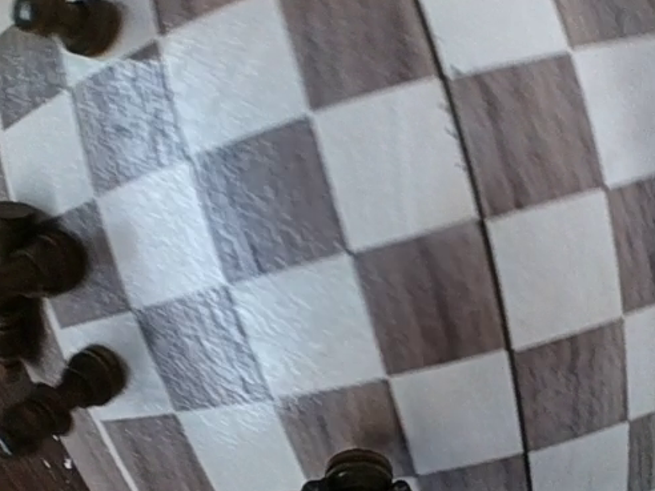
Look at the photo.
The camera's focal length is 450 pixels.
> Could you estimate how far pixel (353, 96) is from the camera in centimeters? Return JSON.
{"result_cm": 9.0}
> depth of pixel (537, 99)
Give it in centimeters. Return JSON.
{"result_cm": 8.4}
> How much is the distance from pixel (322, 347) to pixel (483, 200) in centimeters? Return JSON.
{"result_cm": 4.9}
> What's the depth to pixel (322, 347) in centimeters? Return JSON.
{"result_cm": 10.2}
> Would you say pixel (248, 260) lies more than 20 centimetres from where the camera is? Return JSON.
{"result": false}
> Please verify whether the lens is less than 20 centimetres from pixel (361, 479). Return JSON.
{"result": true}
